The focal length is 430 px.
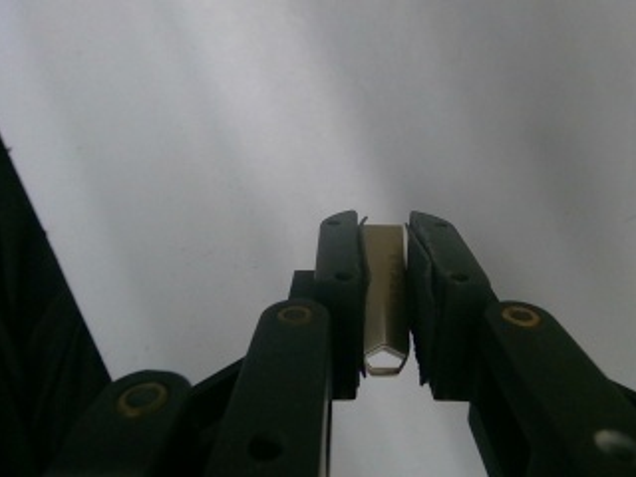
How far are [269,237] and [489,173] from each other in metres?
0.087

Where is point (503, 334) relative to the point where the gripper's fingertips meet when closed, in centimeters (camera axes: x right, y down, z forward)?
(1.1, 0.8, -4.9)

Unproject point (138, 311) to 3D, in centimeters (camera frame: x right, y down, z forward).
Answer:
(-7.3, 2.9, 18.1)

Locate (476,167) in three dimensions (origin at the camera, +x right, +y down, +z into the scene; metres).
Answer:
(0.059, -0.026, 0.157)

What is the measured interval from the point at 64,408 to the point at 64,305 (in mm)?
60

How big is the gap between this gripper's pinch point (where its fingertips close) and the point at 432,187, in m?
0.060

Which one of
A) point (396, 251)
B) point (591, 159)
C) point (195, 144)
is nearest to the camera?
point (396, 251)

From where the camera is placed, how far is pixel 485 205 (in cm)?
15.7

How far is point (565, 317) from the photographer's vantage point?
154mm

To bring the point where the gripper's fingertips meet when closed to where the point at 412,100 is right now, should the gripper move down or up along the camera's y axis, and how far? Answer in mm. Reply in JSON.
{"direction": "up", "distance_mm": 58}

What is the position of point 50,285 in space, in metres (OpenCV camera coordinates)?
(-0.159, 0.028, 0.269)

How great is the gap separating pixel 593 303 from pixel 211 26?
178mm

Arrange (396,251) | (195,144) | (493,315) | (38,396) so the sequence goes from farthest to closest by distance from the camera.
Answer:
(38,396) → (195,144) → (396,251) → (493,315)

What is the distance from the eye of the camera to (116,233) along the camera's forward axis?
180 millimetres

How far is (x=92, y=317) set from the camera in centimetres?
18.4

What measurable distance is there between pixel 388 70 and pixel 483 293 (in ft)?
0.374

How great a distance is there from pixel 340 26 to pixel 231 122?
0.055 m

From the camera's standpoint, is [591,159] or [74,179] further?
[74,179]

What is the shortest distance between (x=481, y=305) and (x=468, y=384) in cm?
1.6

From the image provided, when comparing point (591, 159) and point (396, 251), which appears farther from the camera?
point (591, 159)

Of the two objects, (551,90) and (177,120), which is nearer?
(551,90)

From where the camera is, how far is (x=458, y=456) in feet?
0.536

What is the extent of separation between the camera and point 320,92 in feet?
0.539

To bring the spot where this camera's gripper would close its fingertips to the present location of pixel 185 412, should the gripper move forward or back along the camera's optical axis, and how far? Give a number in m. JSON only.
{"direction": "back", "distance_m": 0.054}

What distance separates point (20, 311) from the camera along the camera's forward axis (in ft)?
0.858

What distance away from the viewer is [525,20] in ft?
0.495

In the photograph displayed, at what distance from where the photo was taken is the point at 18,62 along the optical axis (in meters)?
0.182
